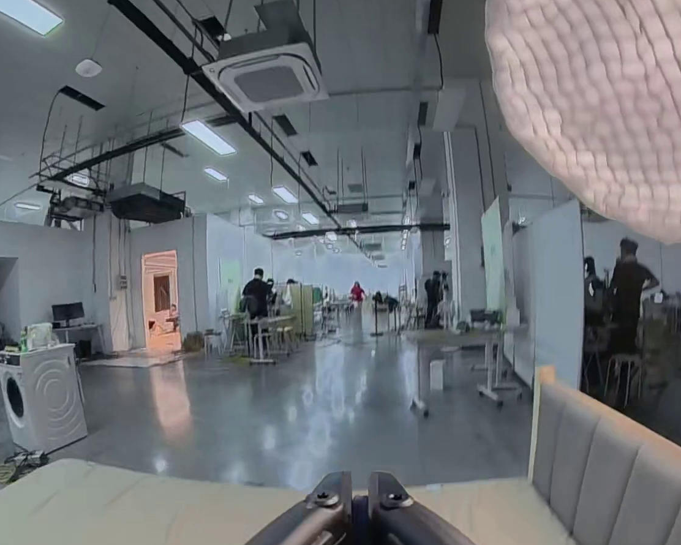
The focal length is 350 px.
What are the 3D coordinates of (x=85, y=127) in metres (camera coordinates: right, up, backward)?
(-5.476, 3.358, -5.893)

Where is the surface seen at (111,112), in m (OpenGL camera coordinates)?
(-4.619, 3.422, -5.715)

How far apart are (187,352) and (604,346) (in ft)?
23.622

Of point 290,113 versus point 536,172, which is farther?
point 290,113

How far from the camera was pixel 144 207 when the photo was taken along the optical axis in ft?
21.701

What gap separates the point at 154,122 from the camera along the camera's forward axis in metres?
6.161

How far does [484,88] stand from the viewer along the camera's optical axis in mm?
5894

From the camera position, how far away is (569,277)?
93.70 inches

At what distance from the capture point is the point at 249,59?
2806 mm

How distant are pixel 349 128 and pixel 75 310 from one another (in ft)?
24.270

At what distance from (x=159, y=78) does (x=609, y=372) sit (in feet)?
25.990

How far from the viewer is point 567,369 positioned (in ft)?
7.722

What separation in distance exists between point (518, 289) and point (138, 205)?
7054 mm

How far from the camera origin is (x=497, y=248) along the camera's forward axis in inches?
150.91

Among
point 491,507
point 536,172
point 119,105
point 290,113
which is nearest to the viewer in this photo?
point 491,507

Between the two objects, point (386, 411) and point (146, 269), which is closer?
point (386, 411)

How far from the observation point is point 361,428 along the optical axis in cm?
270.3

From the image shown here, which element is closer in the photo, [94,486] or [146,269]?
[94,486]

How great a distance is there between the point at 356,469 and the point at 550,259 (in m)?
2.438

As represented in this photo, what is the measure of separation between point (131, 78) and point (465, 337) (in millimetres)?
6717

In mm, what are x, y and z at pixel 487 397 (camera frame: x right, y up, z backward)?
(1533, -1262, -3221)

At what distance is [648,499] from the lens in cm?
35.9

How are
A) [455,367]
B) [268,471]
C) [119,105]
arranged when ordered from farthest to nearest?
1. [119,105]
2. [455,367]
3. [268,471]
